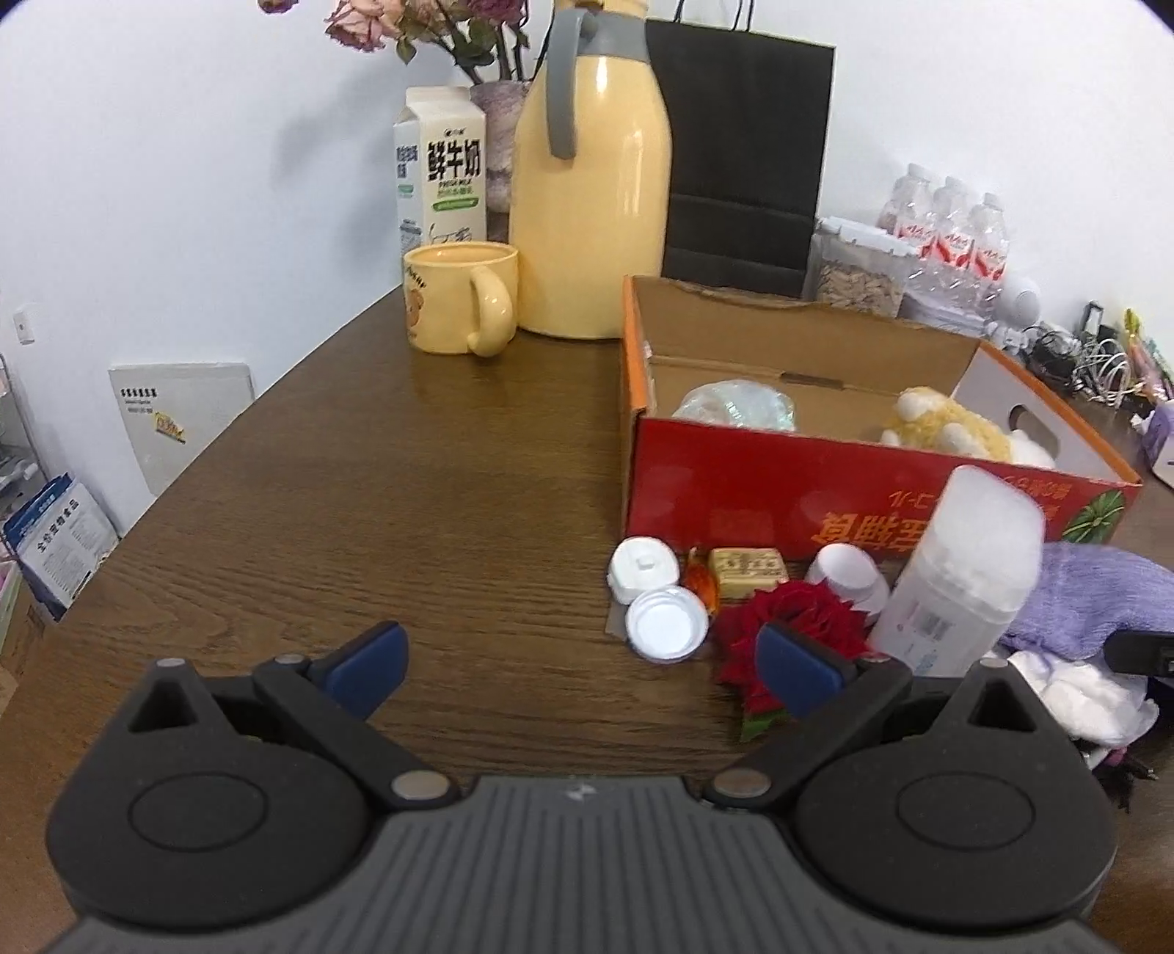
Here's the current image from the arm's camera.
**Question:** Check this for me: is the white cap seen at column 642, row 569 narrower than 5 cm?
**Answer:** Yes.

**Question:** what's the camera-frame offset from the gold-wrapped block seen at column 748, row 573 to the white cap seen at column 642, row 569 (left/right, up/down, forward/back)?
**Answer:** Left 4.6 cm, up 0.4 cm, back 0.6 cm.

